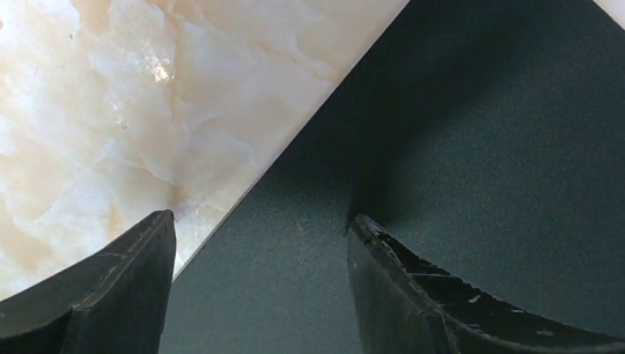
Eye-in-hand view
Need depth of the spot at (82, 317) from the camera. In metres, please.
0.072 m
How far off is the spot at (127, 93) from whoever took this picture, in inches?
5.3 in
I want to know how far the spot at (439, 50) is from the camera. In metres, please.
0.133 m
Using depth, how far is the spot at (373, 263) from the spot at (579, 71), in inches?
3.0 in
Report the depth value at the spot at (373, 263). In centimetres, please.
11.6 cm
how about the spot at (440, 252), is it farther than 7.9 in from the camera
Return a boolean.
false
